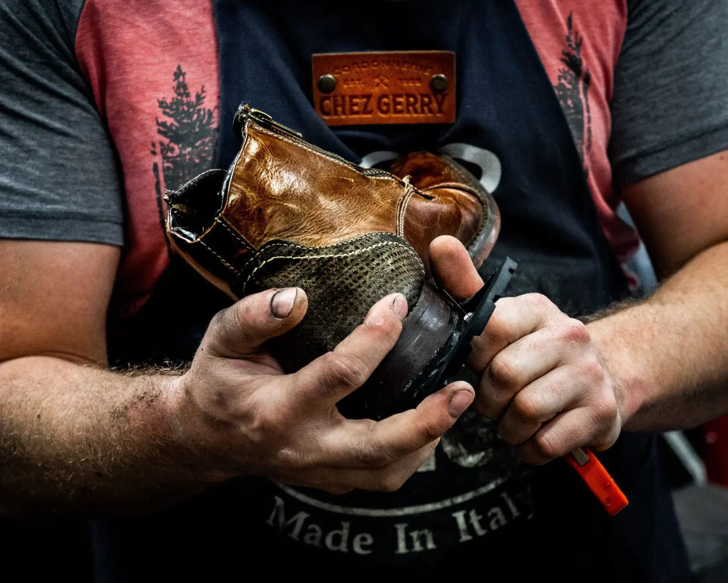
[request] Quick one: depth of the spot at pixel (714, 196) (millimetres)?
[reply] 727 mm
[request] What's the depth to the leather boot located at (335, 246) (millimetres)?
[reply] 552 mm
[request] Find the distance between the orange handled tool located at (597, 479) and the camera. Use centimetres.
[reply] 60.2 cm
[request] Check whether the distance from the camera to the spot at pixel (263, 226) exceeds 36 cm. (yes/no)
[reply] Yes
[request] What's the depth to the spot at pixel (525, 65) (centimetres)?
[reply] 71.1 cm
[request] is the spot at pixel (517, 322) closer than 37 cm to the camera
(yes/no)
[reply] No
